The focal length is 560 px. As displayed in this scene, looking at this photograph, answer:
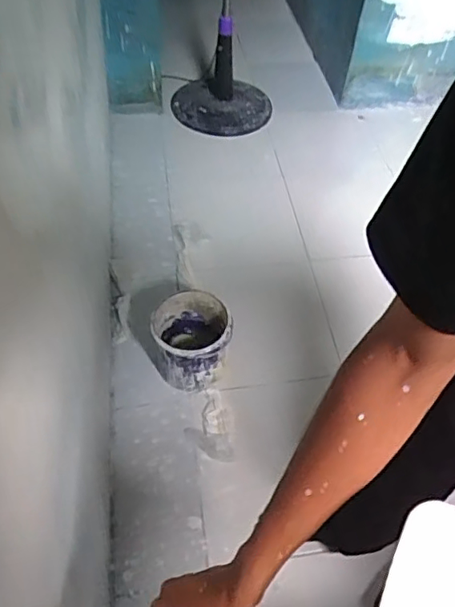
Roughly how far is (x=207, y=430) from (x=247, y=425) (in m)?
0.099

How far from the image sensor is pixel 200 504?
126.2 centimetres

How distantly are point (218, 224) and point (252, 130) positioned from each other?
22.77 inches

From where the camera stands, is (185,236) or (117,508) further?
(185,236)

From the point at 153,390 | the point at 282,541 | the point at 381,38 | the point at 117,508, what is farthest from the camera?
the point at 381,38

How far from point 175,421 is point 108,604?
40.6cm

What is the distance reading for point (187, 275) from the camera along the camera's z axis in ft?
5.503

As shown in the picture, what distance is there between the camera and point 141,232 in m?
1.711

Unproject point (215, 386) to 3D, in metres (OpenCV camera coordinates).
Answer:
(-0.028, 0.206, 1.419)

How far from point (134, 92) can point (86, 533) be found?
1.651 m

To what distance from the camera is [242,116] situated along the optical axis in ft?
7.191

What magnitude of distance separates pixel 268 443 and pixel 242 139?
1.307 metres

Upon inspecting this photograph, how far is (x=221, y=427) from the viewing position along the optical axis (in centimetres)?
135.5

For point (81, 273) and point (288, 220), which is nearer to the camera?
point (81, 273)

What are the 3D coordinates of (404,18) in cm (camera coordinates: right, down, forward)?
(62.8, -101.6, 190.8)

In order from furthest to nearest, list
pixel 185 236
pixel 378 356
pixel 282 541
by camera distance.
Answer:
1. pixel 185 236
2. pixel 282 541
3. pixel 378 356

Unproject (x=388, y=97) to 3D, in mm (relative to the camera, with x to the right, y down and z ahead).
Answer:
(634, -809, 2125)

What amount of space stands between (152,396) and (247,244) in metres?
0.731

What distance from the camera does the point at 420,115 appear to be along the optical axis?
2.055 m

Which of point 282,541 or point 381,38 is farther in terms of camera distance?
point 381,38

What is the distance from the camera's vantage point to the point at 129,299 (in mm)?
1609

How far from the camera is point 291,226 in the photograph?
2.023m

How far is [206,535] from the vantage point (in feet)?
4.008
